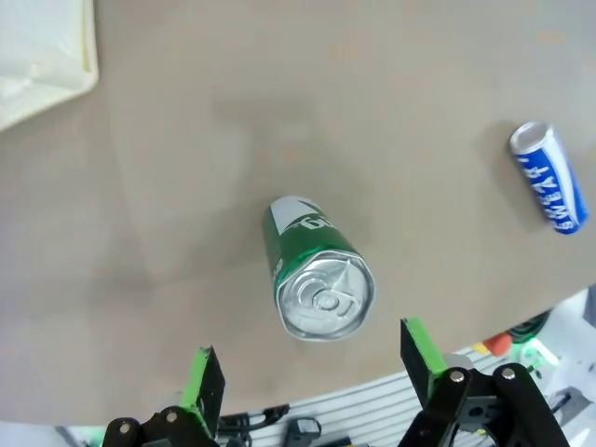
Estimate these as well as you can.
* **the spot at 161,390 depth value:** 13.2 in
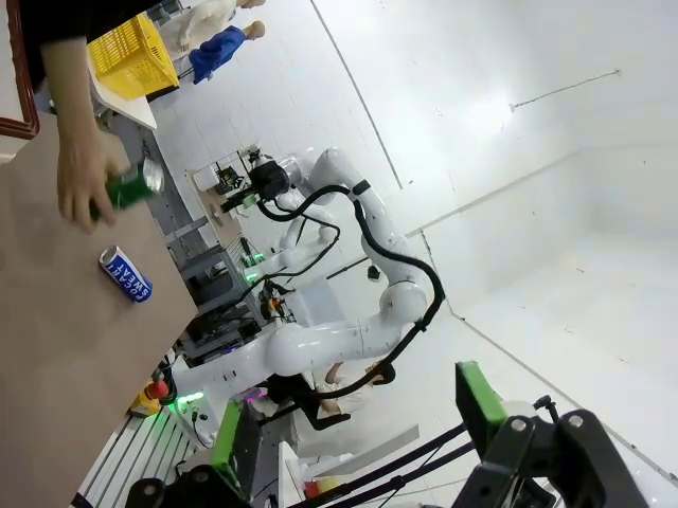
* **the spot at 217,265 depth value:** 111.0 in
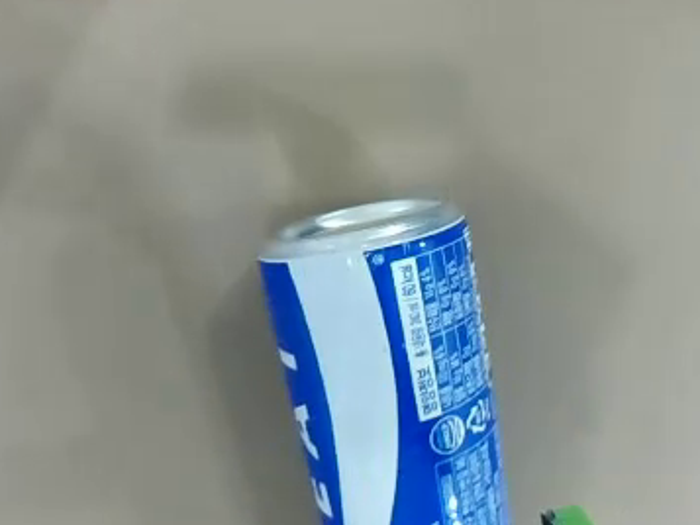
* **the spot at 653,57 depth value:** 7.3 in
